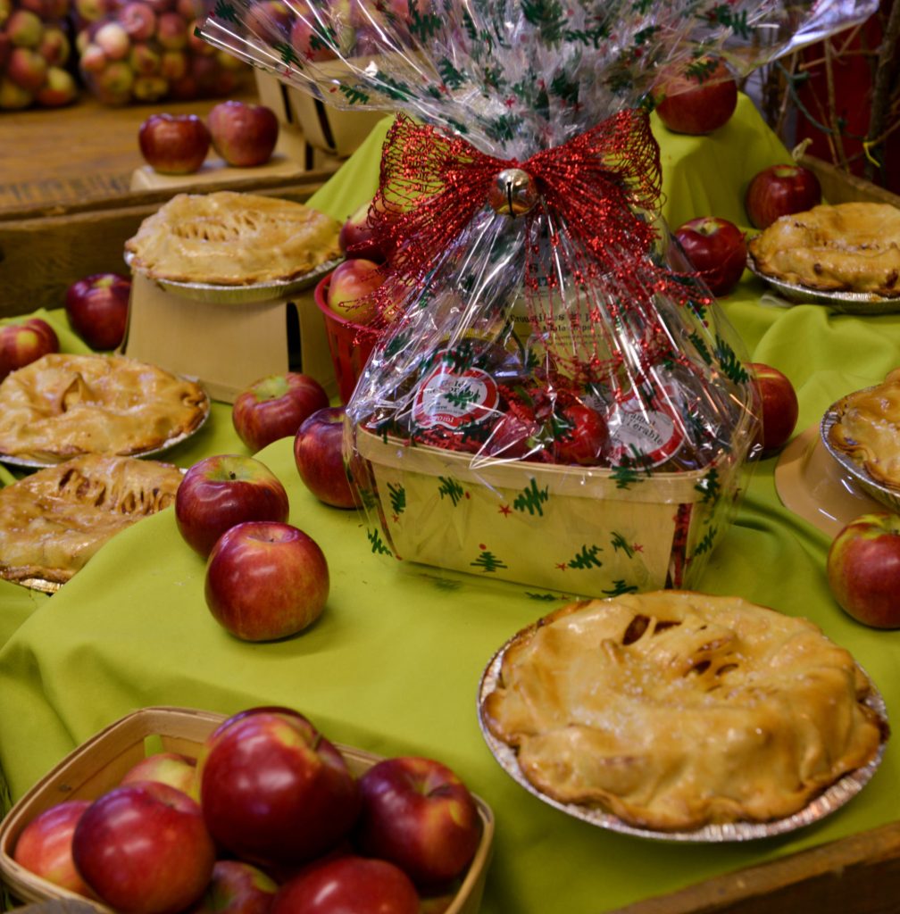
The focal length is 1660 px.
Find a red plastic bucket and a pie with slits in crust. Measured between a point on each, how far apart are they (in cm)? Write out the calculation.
Red plastic bucket: at (344, 343), depth ~ 141.9 cm
Pie with slits in crust: at (681, 709), depth ~ 93.6 cm
Difference in the image plane ~ 32.5 cm
Depth difference = 141.9 - 93.6 = 48.3 cm
Total distance = sqrt(difference in the image plane**2 + depth difference**2) = sqrt(32.5**2 + 48.3**2) = 58.2 cm
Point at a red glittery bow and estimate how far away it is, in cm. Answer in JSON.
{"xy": [567, 199], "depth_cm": 108.6}
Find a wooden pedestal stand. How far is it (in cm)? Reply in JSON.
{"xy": [227, 338], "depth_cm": 164.9}
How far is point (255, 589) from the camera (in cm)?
107.5
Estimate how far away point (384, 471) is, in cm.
109.7
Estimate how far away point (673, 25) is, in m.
1.04
